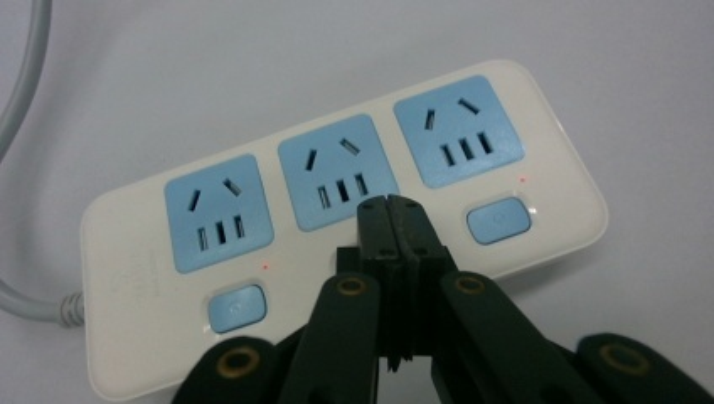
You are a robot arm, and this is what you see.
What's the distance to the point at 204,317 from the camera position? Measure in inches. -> 4.4in.
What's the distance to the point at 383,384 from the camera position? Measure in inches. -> 4.7in.
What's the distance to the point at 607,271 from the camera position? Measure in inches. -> 5.1in.
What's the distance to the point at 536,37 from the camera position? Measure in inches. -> 6.5in.
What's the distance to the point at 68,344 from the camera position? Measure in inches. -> 5.6in.
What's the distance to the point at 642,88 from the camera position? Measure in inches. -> 6.0in.
